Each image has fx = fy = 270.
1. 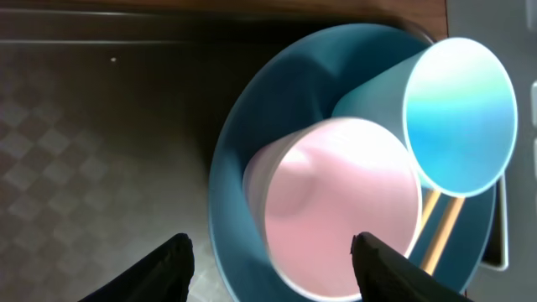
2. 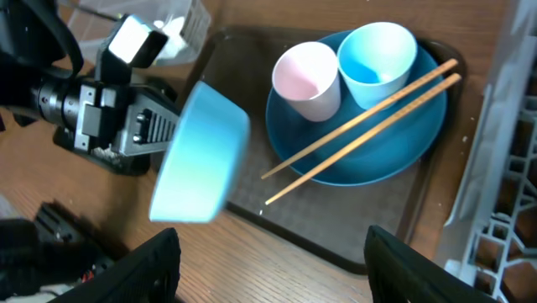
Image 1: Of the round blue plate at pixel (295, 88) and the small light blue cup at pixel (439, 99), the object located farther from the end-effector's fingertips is the small light blue cup.
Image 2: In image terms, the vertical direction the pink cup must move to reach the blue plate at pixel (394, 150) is down.
